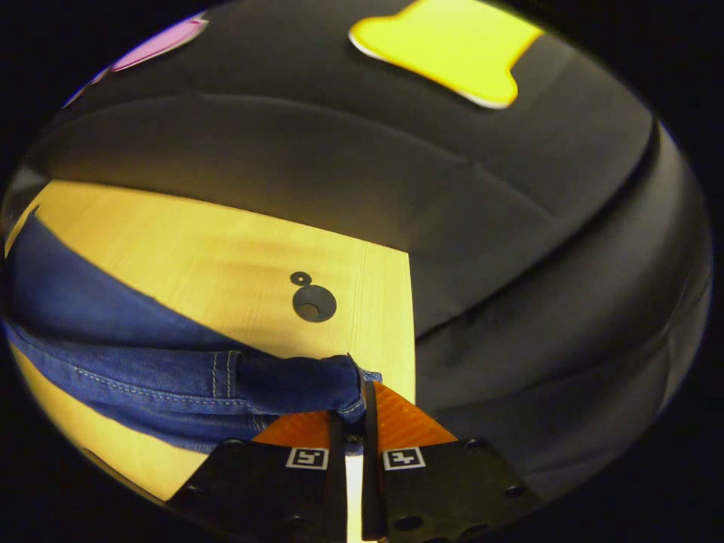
Prompt: Compute the depth of the table at x=207, y=242 in camera coordinates. (in centimetres) Tell me briefly.
Response: The camera is 35.2 cm from the table at x=207, y=242.

Prompt: Find the depth of pixel x=543, y=278. (in centimetres) Tell me briefly.
Response: It's about 40.4 cm away.

Prompt: How far is pixel x=313, y=231 from me, looking through this camera? (in centimetres) Tell me briefly.
Response: I'd say 45.2 cm.

Prompt: Which is farther from the spot the photo was taken from, pixel x=379, y=369 or pixel x=473, y=413? Tell me briefly.
Response: pixel x=473, y=413

Prompt: Distance between pixel x=252, y=222 and the table at x=207, y=242 please
(in centimetres) Tell me briefly.
Response: Roughly 9.9 cm in a straight line.

Prompt: What is the distance between the camera and pixel x=506, y=415? (in centimetres) Tell me briefly.
Response: The camera is 37.8 cm from pixel x=506, y=415.

Prompt: How far does pixel x=252, y=222 lie from the point of view of this shot? (in centimetres) Tell me briefly.
Response: The camera is 41.3 cm from pixel x=252, y=222.

Prompt: In this picture, how far from the camera is pixel x=309, y=237? (in centimetres) Tell me briefly.
Response: 43.9 cm, roughly.

